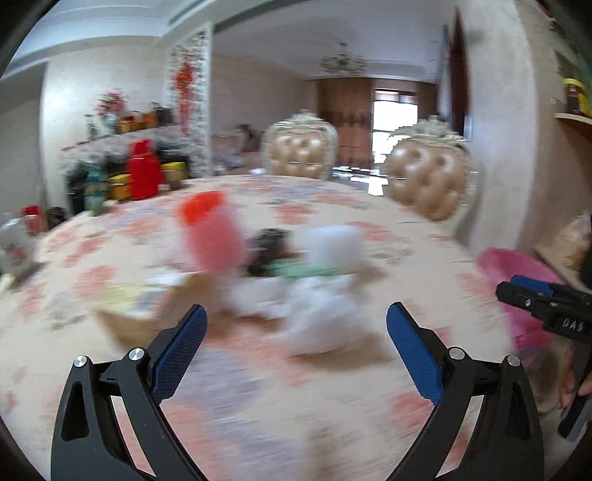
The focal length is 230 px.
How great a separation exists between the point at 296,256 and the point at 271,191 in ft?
1.413

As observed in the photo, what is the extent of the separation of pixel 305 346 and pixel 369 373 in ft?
0.218

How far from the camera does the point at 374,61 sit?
3.300 metres

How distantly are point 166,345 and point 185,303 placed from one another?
162mm

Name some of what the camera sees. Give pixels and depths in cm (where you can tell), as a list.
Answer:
- white block (333, 248): 28.4 cm
- pink bin (518, 270)
- round table (333, 400): 15.5 cm
- orange cap (201, 207): 22.9 cm

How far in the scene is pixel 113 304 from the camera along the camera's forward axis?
17.3 centimetres

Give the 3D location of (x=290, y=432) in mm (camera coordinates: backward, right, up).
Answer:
(-129, -6, -142)

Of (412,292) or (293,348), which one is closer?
(293,348)

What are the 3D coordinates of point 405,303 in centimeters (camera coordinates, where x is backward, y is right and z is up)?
(-26.0, 13.6, -7.5)

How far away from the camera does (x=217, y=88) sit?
297.9 centimetres

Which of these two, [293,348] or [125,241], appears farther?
[125,241]

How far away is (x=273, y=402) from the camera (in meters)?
0.154

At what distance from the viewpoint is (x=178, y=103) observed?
2.152m

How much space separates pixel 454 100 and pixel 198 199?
2531 mm

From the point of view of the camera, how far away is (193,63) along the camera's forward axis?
182.4cm

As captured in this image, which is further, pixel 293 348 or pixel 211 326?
pixel 211 326

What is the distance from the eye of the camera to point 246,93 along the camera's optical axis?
11.398ft

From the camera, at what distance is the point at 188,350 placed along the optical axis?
0.284 ft
